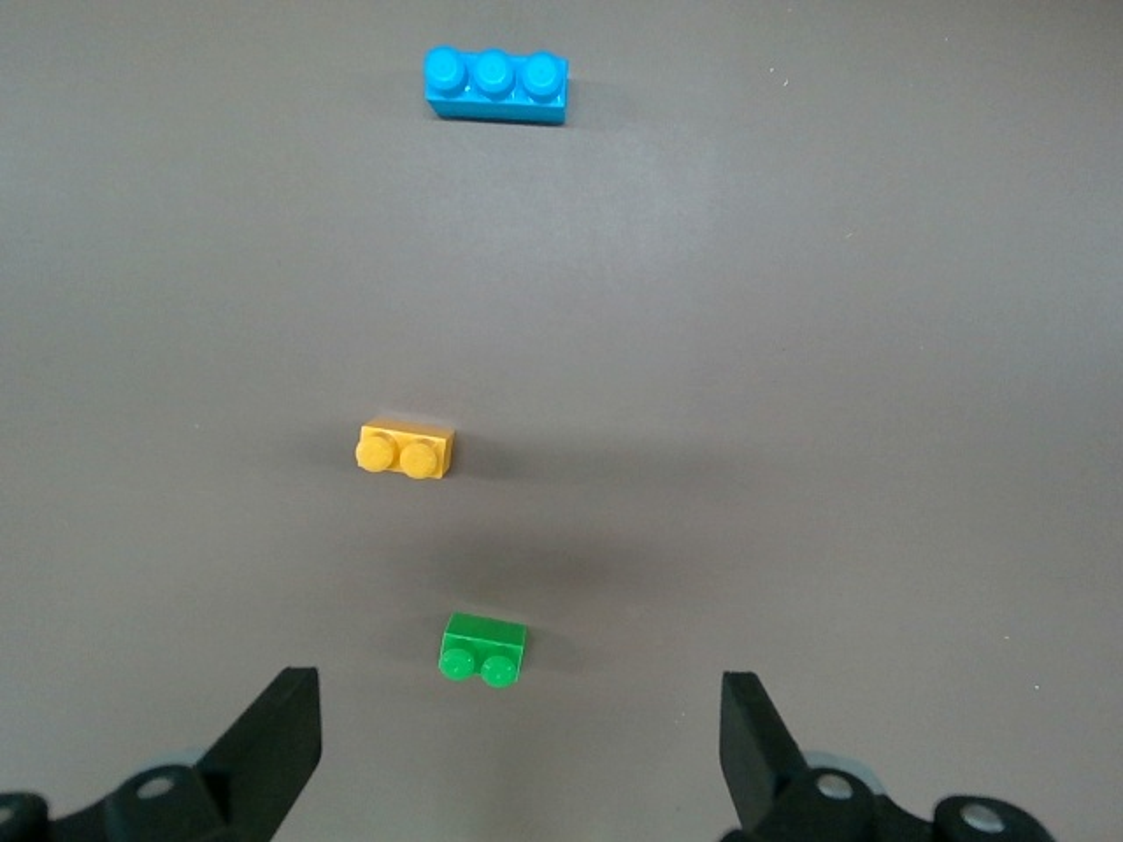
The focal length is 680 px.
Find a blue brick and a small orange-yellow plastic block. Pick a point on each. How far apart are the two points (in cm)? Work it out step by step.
Blue brick: at (469, 86), depth ≈ 45.3 cm
Small orange-yellow plastic block: at (407, 448), depth ≈ 48.6 cm
Offset in the image plane ≈ 24.8 cm
Depth offset = 48.6 - 45.3 = 3.3 cm
Total distance = √(offset in the image plane² + depth offset²) = √(24.8² + 3.3²) = 25.0 cm
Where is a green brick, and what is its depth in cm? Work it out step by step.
Location: (481, 648)
Opposite edges: (443, 644), (521, 658)
Apparent size = √((521 - 443)² + (658 - 644)²) = 79 px
Real size ≈ 6.1 cm
Distance from the camera = focal length · real size / apparent size = 680 · 6.1 / 79 = 52.5 cm
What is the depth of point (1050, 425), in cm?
53.4
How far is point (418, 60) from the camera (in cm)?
48.4
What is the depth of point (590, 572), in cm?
55.3
